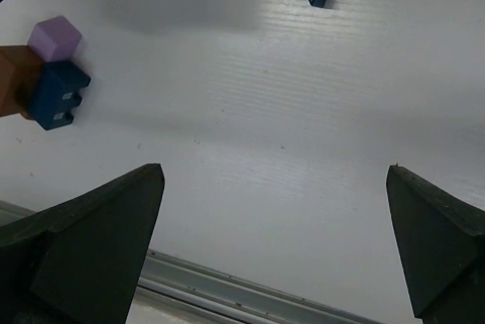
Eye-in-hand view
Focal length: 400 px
If the image is read out row by row starting from the top, is the pale purple block at (53, 40) reached after the notched blue block at (55, 96)? -> No
To centre the notched blue block at (55, 96) in view, should the wrist camera pan left or right? -> Left
